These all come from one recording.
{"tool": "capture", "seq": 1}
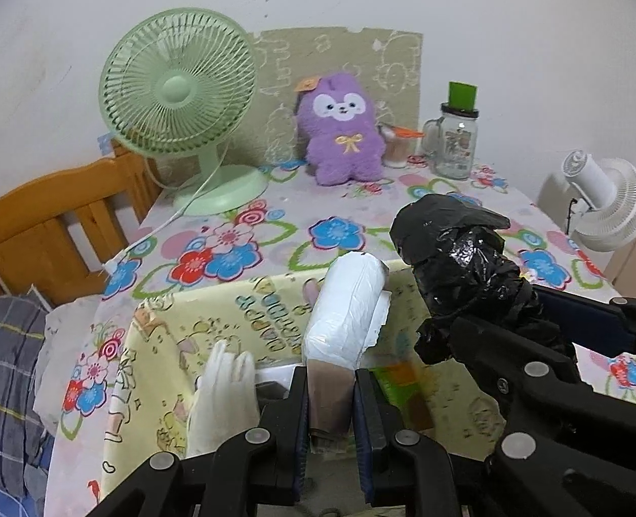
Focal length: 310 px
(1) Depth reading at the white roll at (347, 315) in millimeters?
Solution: 126 millimetres
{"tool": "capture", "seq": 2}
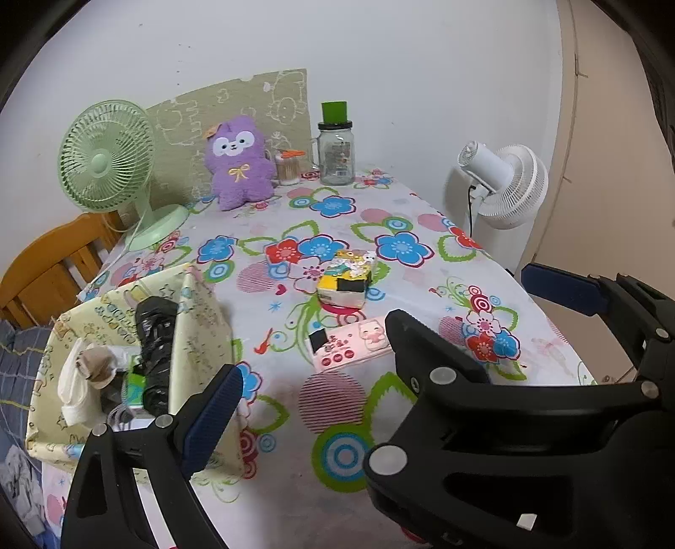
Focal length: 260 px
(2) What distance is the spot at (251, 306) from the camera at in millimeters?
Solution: 288 millimetres
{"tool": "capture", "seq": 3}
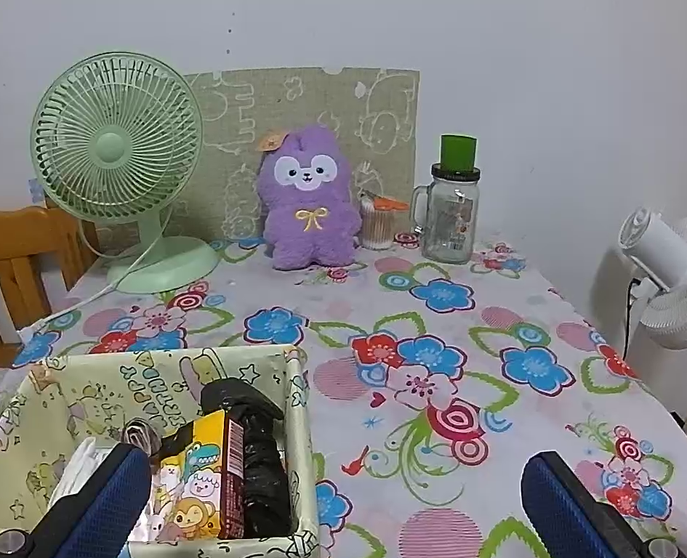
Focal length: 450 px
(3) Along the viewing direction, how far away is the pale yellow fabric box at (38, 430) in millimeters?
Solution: 240 millimetres
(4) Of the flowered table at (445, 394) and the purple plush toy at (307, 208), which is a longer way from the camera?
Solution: the purple plush toy
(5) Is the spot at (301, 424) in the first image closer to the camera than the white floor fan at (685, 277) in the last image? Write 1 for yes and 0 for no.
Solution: 1
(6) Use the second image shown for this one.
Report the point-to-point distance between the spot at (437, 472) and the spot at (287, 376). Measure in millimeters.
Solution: 203 millimetres
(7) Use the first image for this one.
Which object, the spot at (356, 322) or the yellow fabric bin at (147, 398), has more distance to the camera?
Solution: the yellow fabric bin at (147, 398)
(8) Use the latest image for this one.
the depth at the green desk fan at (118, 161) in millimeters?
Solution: 457 millimetres
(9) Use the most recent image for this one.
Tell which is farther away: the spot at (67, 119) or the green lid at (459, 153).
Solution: the green lid at (459, 153)
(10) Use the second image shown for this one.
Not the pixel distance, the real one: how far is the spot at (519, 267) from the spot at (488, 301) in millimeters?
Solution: 1213 millimetres
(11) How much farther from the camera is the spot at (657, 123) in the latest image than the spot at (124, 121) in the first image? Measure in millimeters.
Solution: 413 millimetres
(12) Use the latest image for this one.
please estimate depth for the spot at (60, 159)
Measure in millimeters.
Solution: 446 millimetres
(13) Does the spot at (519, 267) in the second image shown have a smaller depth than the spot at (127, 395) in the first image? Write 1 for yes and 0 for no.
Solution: 0
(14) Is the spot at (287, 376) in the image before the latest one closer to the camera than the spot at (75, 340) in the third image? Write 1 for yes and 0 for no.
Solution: 1
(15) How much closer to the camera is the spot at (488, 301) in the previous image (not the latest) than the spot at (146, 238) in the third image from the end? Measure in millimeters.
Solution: 166 millimetres
